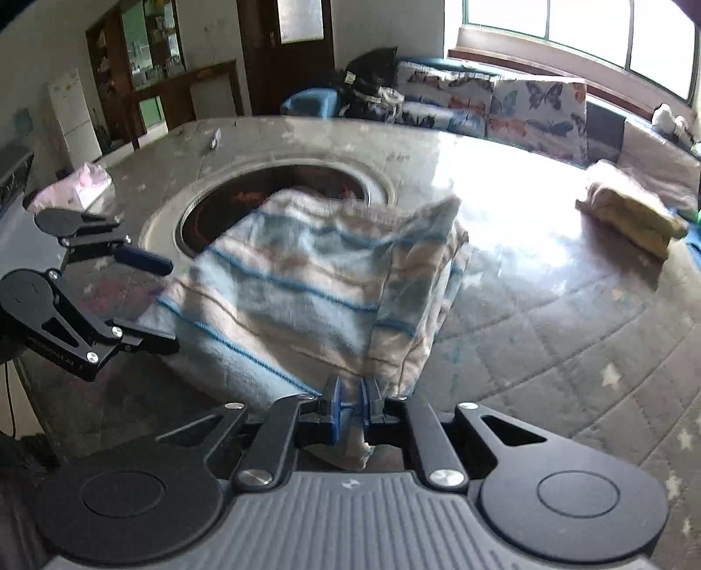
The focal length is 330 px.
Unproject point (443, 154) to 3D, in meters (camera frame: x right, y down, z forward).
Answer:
(0.146, -0.233, 0.455)

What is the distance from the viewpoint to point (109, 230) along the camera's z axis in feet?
0.704

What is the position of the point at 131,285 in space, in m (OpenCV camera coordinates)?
(-0.219, -0.019, 0.274)

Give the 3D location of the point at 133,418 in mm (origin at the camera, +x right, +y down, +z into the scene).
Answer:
(-150, 80, 180)

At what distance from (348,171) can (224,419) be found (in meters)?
0.397

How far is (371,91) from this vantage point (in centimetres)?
141.7

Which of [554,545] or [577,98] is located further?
[577,98]

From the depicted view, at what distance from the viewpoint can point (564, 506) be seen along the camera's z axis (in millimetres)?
41

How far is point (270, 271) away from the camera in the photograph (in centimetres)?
23.1

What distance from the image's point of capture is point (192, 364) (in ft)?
0.614

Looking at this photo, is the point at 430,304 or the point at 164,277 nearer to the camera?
the point at 430,304

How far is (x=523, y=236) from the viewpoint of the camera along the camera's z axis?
30.1 cm

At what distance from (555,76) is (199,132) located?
7.002 ft

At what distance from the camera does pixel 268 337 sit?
0.195m

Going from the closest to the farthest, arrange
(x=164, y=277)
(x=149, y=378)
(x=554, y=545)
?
(x=554, y=545) → (x=149, y=378) → (x=164, y=277)

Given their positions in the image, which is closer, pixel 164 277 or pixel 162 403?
pixel 162 403

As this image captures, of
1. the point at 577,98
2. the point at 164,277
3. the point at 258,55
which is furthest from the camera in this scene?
the point at 258,55

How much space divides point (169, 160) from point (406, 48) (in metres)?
1.817

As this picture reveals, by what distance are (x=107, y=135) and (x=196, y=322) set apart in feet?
16.094

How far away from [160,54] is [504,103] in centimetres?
335.1

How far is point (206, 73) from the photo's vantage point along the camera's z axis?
194.7 centimetres

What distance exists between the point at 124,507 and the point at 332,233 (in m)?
0.235

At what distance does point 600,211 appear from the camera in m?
0.318
